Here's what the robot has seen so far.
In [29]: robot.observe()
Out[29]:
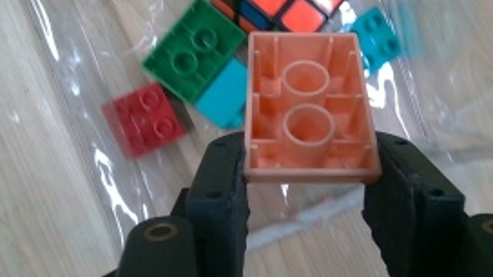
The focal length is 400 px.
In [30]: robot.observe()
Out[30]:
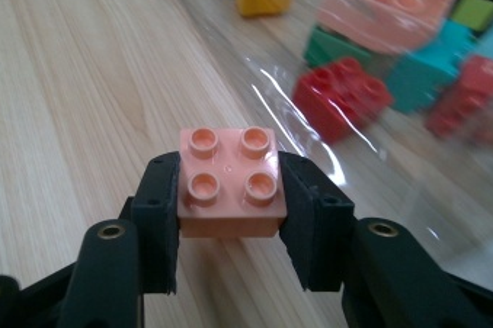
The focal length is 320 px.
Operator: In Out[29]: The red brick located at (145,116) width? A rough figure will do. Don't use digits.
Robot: three centimetres
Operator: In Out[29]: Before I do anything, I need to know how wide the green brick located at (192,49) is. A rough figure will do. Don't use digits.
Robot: three centimetres
